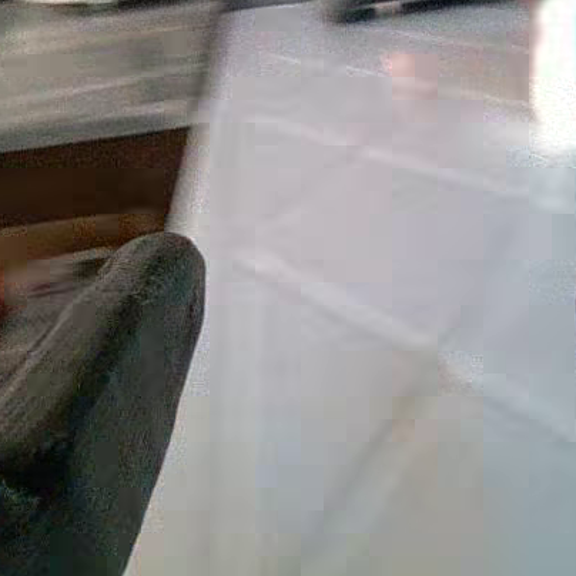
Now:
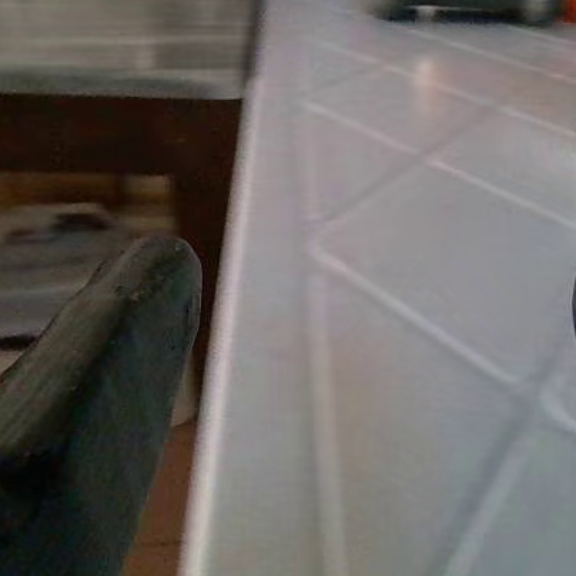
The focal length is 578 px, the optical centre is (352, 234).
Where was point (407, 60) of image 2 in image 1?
[360, 58]
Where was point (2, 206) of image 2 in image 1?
[21, 262]
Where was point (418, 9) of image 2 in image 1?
[372, 7]
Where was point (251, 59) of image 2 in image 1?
[213, 83]
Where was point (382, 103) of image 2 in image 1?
[335, 103]
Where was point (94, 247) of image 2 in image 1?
hidden
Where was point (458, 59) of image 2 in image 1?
[410, 49]
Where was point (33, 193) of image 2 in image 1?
[48, 245]
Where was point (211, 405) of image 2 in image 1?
hidden
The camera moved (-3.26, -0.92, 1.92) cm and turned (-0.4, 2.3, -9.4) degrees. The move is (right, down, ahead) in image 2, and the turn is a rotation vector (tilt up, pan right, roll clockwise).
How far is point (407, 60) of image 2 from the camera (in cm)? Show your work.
Same point in image 1: (360, 58)
Lens distortion: small
Corrected for the turn = (360, 58) rotated by (0.4, -2.3, 9.4) degrees = (366, 56)
Parallax in x = 366 - 407 = -41 px
Pixels from centre = 366 - 352 = 14 px
Depth = (focal length * move right - pixels from centre * move ahead) / parallax = (578 * (-3.26) - 14 * 1.92) / (-41) = (-1884.28 - 26.88) / (-41) = -1911.16 / (-41) = 46.6 cm
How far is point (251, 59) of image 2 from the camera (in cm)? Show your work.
Same point in image 1: (213, 83)
Lens distortion: small
Corrected for the turn = (213, 83) rotated by (0.4, -2.3, 9.4) degrees = (215, 54)
Parallax in x = 215 - 251 = -36 px
Pixels from centre = 215 - 352 = -137 px
Depth = (focal length * move right - pixels from centre * move ahead) / parallax = (578 * (-3.26) - (-137) * 1.92) / (-36) = (-1884.28 - (-263.04)) / (-36) = -1621.24 / (-36) = 45.0 cm
